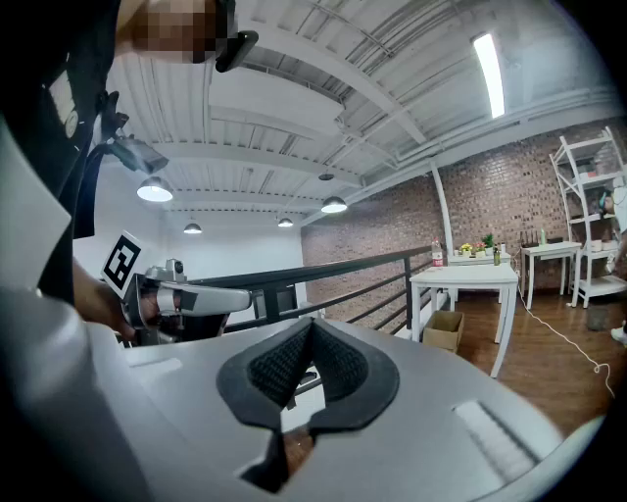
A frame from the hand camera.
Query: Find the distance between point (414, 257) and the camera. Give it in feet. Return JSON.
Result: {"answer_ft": 9.0}
